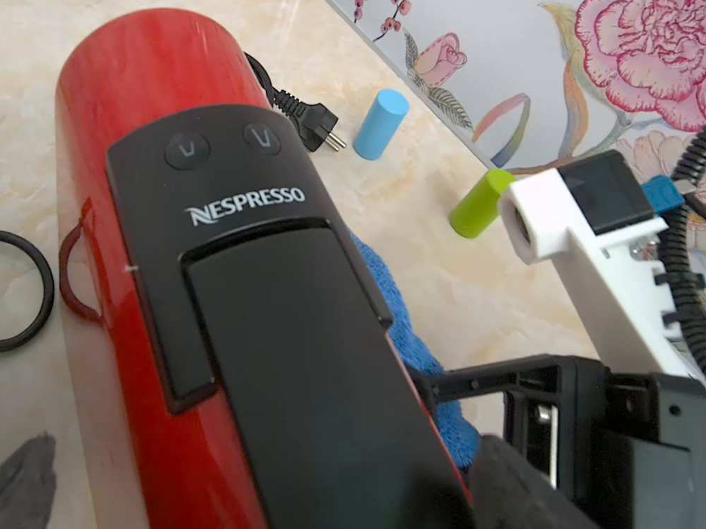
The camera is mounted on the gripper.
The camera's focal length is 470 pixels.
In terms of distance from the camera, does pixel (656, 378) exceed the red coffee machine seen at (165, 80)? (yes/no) Yes
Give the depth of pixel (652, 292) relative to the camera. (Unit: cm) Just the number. 21.4
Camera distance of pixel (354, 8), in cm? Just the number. 62.3
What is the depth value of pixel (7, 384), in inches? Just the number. 9.7
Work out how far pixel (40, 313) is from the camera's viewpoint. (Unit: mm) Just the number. 264
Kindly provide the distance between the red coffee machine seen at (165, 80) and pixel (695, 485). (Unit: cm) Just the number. 18.8
